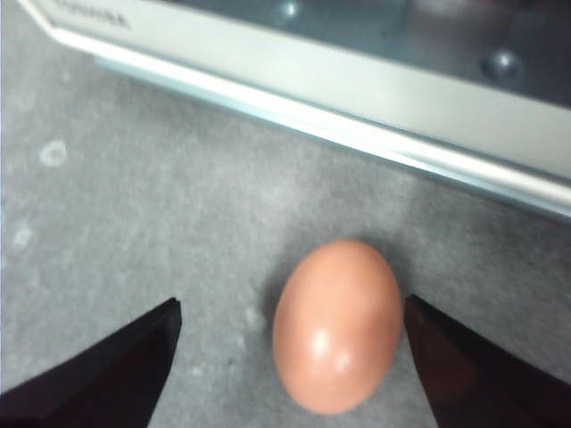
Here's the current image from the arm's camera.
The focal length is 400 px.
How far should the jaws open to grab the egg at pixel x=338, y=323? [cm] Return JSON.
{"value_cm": 4.4}
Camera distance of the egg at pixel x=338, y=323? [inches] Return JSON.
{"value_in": 5.2}
